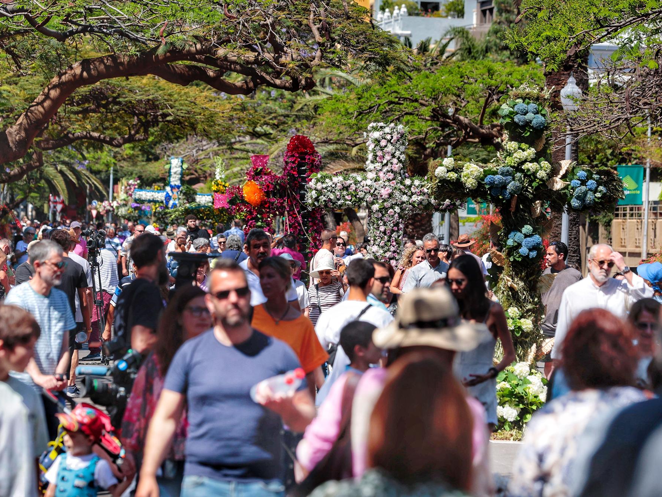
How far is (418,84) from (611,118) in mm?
15470

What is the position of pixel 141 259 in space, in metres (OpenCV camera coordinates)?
(-1.14, 0.07, 9.93)

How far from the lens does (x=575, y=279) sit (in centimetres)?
1810

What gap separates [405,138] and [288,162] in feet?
8.14

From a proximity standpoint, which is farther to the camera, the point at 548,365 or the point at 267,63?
the point at 267,63

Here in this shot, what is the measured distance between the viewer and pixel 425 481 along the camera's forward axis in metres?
4.48

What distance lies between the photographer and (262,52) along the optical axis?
83.0 feet

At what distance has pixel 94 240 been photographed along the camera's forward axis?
26.4m

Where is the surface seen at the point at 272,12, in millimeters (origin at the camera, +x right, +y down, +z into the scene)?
(-892, -3568, 24952)

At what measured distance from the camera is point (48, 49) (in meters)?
33.1

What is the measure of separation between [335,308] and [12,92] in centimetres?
3600

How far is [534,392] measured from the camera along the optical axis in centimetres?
1546

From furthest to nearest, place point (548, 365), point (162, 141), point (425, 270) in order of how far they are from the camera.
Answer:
point (162, 141), point (425, 270), point (548, 365)

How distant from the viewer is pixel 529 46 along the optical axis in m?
24.9

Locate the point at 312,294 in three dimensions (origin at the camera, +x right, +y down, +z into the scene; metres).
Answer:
(-0.22, 0.56, 19.80)

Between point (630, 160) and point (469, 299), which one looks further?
point (630, 160)

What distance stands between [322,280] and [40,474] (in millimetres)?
10252

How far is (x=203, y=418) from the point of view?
24.4 feet

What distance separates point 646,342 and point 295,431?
119 inches

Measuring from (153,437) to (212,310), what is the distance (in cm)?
93

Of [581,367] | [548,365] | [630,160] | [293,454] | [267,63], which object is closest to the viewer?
[581,367]

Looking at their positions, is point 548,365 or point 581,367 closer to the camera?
point 581,367

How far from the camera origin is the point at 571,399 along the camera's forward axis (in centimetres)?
651
